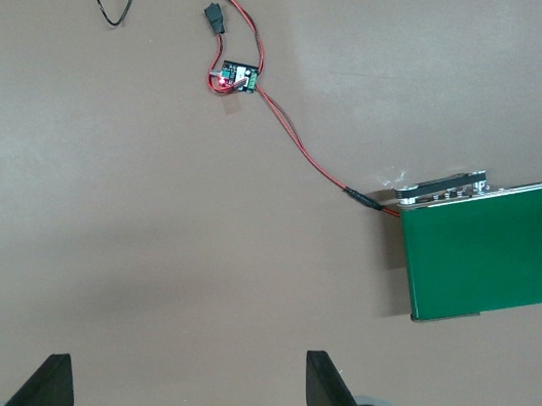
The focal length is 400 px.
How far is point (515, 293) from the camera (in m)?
0.496
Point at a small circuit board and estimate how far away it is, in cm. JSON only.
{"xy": [237, 74], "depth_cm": 53.9}
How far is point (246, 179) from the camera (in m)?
0.573
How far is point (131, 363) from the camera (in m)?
0.635
